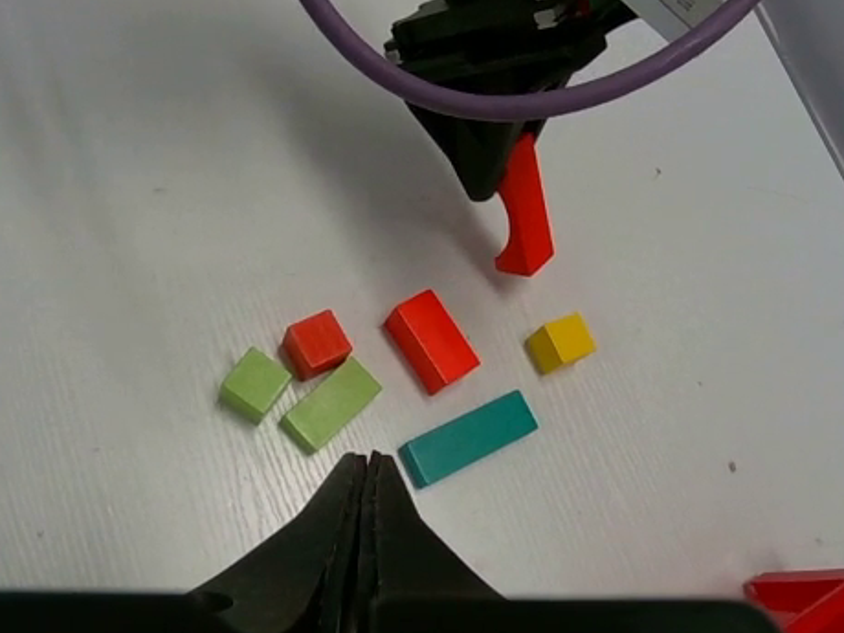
If you widened the canvas to add room next to the yellow block seen at (564,340) on the side away from the red block seen at (421,325), which edge would you extend, left or right?
1. left
2. right
Answer:
2
After a vertical flip (top swapped with bottom), which half of the image would the yellow block seen at (564,340) be in, left or right?
1. left
2. right
Answer:
2
